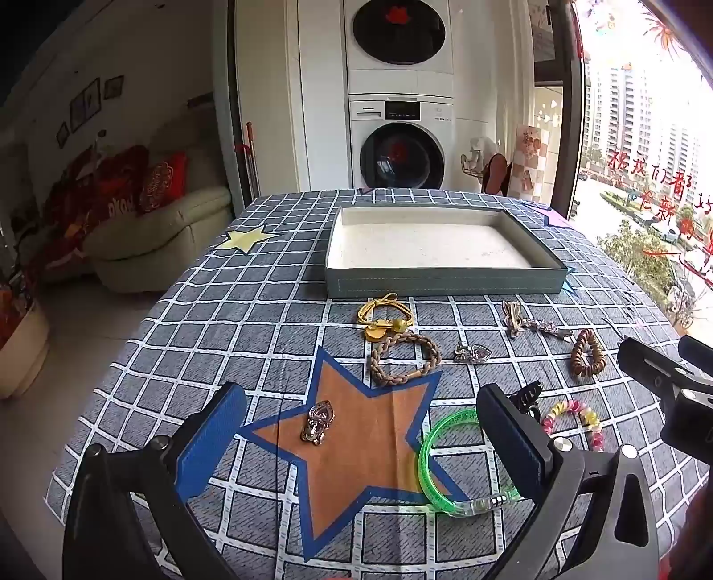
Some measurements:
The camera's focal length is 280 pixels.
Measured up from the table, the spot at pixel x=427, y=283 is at 17 mm.
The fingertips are 66 mm off the table.
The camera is 174 mm above the table.
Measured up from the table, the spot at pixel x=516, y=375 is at 0 mm.
